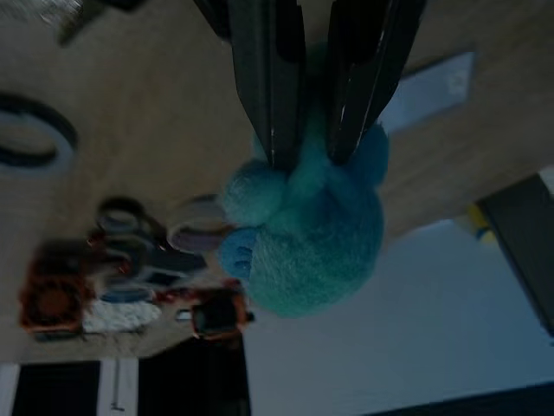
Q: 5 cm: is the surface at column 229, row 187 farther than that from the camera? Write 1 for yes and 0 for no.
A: 1
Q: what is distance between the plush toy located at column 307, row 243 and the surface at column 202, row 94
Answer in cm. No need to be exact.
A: 17
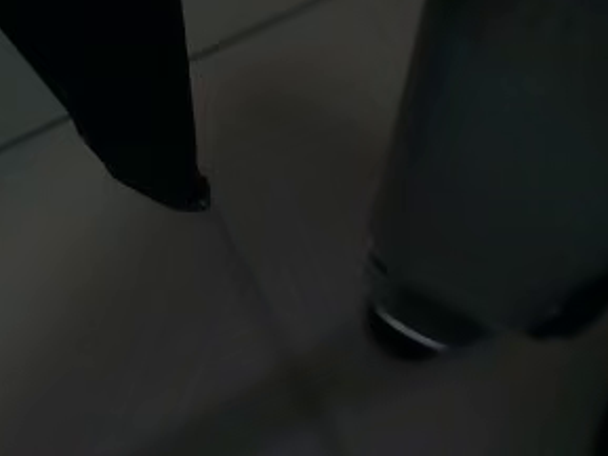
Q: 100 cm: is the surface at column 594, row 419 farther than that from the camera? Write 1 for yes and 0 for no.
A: 0
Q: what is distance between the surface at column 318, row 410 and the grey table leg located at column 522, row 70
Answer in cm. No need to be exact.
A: 45
